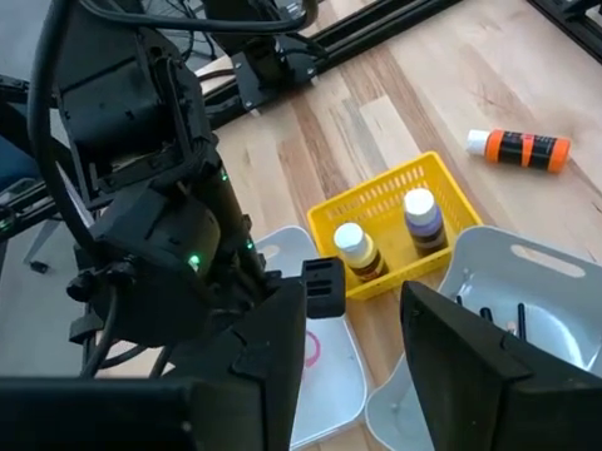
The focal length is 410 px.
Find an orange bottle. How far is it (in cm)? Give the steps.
Pixel: (532, 150)
Endpoints: (467, 143), (567, 156)
Size in the image = √((567 - 467)² + (156 - 143)²) = 101 px
True size ≈ 10.0 cm
Distance from the camera = focal length × true size / size in the image = 410 × 10.0 / 101 = 40.6 cm
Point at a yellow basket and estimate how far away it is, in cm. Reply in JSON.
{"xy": [368, 206], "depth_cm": 46.4}
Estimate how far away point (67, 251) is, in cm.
202.7
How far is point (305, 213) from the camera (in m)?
0.526
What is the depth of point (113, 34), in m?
0.229
